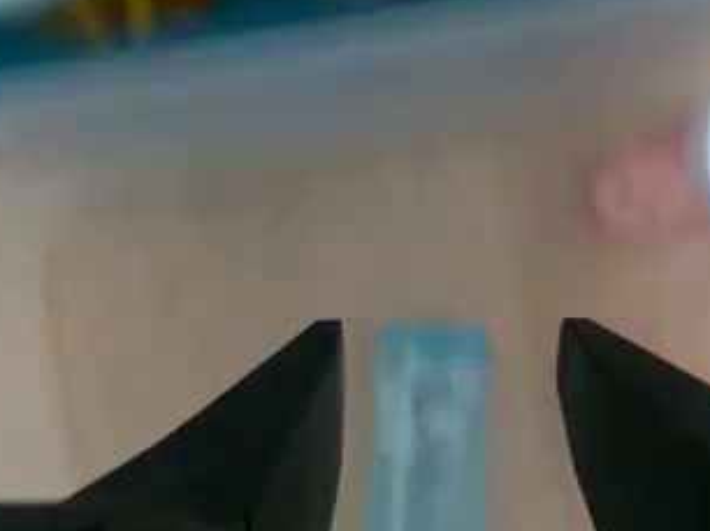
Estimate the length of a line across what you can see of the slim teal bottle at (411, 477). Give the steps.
Actual size ≈ 2.5 cm
Endpoints: (370, 476), (484, 480)
Size in the image = √((484 - 370)² + (480 - 476)²) = 114 px
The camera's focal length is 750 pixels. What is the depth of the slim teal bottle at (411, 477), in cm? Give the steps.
Distance from the camera = focal length × actual size / size in the image = 750 × 2.5 / 114 = 16.4 cm
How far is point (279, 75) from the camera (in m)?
0.164
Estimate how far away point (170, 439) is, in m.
0.069
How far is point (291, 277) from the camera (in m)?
0.163
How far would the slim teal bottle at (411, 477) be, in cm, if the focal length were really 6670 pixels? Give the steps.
Distance from the camera = focal length × actual size / size in the image = 6670 × 2.5 / 114 = 146.3 cm
